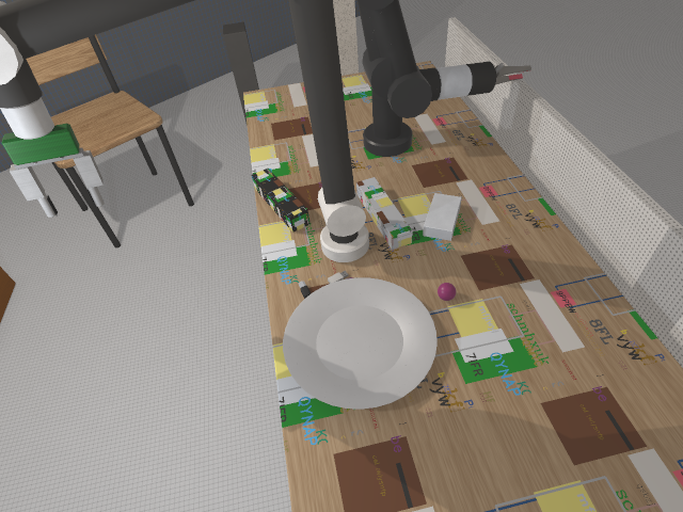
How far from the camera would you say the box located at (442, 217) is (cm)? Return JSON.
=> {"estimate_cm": 92.1}
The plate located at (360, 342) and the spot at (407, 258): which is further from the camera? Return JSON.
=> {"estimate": "spot at (407, 258)"}
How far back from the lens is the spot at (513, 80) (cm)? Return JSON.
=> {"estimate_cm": 110.4}
